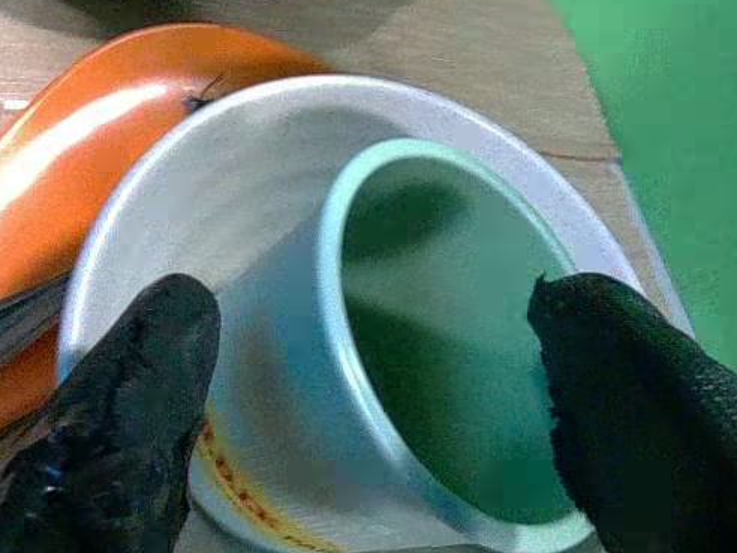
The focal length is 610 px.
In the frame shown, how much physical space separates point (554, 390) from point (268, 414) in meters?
0.053

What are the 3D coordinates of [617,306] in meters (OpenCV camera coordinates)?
(0.034, 0.004, 0.085)

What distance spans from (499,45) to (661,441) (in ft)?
0.897

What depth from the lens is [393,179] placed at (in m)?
0.127

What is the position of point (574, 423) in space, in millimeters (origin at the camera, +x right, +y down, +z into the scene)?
(30, 21, 91)

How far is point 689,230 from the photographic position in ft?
0.931

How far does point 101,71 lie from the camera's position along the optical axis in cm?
18.4

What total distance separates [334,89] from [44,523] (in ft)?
0.406

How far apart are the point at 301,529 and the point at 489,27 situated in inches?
10.41

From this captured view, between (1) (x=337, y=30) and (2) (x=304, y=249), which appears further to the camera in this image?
(1) (x=337, y=30)

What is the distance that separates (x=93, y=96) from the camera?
0.183 meters

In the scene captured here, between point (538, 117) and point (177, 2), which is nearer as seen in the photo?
point (177, 2)

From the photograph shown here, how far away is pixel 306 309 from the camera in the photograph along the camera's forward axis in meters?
0.105

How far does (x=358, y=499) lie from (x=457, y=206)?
66mm

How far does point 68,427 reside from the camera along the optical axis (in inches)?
2.44

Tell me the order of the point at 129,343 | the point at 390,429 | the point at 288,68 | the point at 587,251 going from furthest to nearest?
the point at 288,68 → the point at 587,251 → the point at 390,429 → the point at 129,343

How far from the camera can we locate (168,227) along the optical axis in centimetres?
14.0

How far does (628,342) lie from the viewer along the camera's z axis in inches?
3.13

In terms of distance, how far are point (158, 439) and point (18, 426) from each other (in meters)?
0.103

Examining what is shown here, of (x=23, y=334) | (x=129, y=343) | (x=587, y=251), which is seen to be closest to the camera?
(x=129, y=343)

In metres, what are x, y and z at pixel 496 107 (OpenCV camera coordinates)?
(0.061, -0.081, 0.289)

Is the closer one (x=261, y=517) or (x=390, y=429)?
(x=390, y=429)

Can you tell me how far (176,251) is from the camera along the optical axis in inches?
5.73
